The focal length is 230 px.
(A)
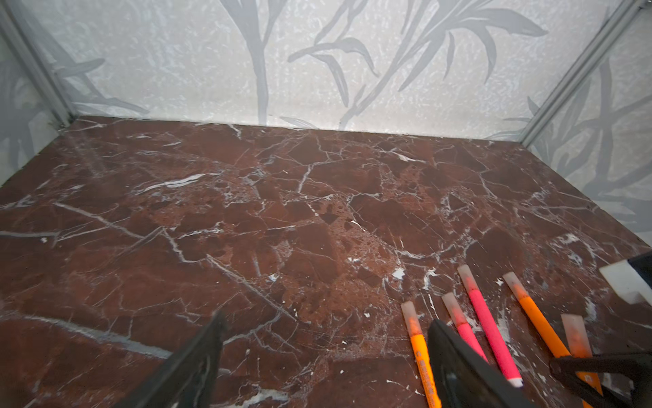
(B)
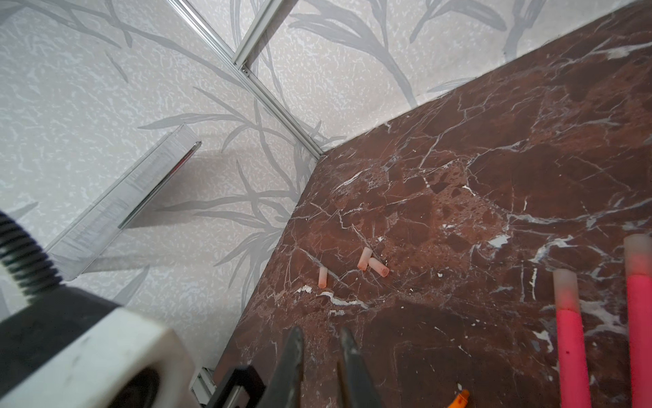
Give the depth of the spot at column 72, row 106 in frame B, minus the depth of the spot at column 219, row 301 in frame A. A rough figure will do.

24 centimeters

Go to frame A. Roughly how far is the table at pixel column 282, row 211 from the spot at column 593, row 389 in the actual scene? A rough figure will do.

39 centimeters

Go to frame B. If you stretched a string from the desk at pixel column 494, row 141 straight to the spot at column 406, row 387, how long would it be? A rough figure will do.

36 centimeters

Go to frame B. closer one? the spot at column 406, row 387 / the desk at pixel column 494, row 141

The spot at column 406, row 387

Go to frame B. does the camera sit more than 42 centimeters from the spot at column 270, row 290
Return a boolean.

True

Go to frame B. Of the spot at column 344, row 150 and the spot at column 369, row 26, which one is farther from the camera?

The spot at column 344, row 150

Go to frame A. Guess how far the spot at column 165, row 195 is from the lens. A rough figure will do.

36 centimeters

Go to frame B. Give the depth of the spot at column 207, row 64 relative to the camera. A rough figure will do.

70 centimeters

